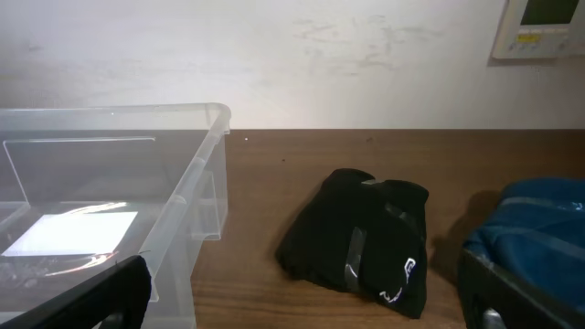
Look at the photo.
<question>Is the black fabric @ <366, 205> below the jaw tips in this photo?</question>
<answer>No.</answer>
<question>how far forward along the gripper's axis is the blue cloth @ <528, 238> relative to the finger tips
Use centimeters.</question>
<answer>14.4 centimeters from the fingertips.</answer>
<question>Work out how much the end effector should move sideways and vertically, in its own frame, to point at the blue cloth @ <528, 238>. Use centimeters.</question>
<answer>Move the gripper 21.6 centimeters to the right and 10.1 centimeters down.</answer>
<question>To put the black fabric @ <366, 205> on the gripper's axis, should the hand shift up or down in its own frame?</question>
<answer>Move the gripper down.</answer>
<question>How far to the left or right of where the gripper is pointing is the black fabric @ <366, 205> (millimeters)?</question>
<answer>Looks like 80 millimeters to the right.</answer>
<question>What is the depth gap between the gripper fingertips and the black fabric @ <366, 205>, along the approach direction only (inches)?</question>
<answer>About 7.7 inches.</answer>
